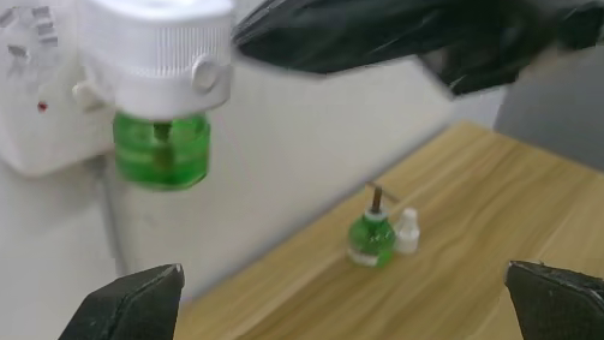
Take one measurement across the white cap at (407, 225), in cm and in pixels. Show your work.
Actual size: about 4.2 cm
Endpoints: (407, 208), (407, 254)
Apparent size = 254 - 208 = 46 px
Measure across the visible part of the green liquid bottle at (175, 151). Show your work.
Actual size: about 3.7 cm
Endpoints: (116, 150), (208, 153)
Apparent size = sqrt((208 - 116)^2 + (153 - 150)^2) = 92 px
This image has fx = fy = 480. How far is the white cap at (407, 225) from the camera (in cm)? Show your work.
Depth = focal length * actual size / apparent size = 480 * 4.2 / 46 = 43.8 cm
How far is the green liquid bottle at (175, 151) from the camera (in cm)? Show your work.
Depth = focal length * actual size / apparent size = 480 * 3.7 / 92 = 19.3 cm
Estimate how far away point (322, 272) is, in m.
0.423
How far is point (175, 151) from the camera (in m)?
0.193
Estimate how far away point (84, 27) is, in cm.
16.8
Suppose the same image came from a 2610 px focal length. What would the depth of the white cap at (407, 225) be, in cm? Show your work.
Depth = focal length * actual size / apparent size = 2610 * 4.2 / 46 = 238.3 cm
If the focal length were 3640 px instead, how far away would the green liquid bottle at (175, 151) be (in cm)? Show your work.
Depth = focal length * actual size / apparent size = 3640 * 3.7 / 92 = 146.4 cm
